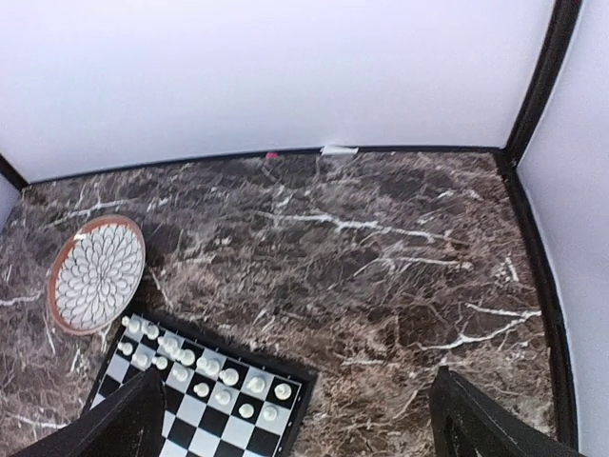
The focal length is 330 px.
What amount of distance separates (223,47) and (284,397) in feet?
1.545

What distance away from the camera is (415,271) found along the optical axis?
412mm

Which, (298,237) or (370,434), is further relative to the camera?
(298,237)

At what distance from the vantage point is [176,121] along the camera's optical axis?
21.28 inches

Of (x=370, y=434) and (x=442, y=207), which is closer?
(x=370, y=434)

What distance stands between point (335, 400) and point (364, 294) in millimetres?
138

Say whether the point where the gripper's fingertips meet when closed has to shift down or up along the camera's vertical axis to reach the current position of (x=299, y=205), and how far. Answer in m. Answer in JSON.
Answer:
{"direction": "up", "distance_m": 0.089}

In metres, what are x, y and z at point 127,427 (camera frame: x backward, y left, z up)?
(-0.071, 0.047, -0.055)

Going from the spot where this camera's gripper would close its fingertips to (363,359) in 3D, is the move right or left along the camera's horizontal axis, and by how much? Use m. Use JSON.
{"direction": "right", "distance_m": 0.080}

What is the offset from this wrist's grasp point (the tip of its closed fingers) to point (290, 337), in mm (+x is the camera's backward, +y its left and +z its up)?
(-296, 6, -82)

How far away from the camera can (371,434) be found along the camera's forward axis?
1.023 ft

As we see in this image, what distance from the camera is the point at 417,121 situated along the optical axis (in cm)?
51.4

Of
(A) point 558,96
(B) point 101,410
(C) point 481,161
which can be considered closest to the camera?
(B) point 101,410

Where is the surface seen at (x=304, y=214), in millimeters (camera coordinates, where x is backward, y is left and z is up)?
(-486, -14, 22)

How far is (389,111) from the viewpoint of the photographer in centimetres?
50.5

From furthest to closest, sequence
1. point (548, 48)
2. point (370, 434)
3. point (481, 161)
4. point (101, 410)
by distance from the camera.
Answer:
point (481, 161) > point (548, 48) > point (370, 434) > point (101, 410)

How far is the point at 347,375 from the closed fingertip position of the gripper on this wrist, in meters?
0.294

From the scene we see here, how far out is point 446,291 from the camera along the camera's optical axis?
39.1 centimetres

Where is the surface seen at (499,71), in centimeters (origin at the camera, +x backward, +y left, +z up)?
(-40.5, -32.1, 24.8)

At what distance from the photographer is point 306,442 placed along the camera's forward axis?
31.7 centimetres

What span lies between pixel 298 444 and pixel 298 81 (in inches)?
19.49

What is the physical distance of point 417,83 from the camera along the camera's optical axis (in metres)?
0.451

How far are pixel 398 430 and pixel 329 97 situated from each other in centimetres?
47.8

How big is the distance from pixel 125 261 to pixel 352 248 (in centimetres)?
35.4

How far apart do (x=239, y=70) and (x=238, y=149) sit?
6.66 inches

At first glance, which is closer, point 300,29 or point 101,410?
point 101,410

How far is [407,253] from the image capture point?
0.428 metres
